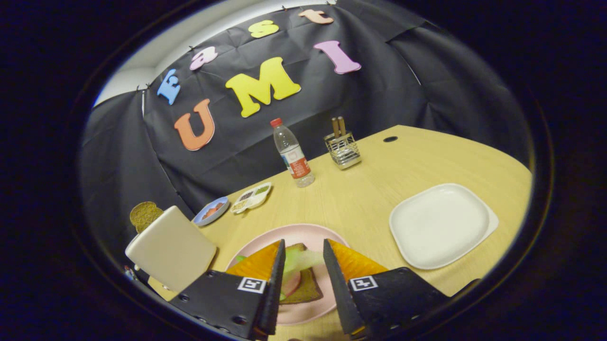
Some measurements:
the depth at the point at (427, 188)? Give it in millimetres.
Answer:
Estimated at 215 millimetres.
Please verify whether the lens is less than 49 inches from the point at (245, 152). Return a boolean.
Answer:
True
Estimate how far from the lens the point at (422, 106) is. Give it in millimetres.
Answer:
Estimated at 655 millimetres.
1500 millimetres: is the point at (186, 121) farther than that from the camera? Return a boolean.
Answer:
False
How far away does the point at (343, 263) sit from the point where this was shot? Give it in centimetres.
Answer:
The point at (343, 263) sits about 9.3 centimetres away.
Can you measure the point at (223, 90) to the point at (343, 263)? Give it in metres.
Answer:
Roughly 0.989 metres.
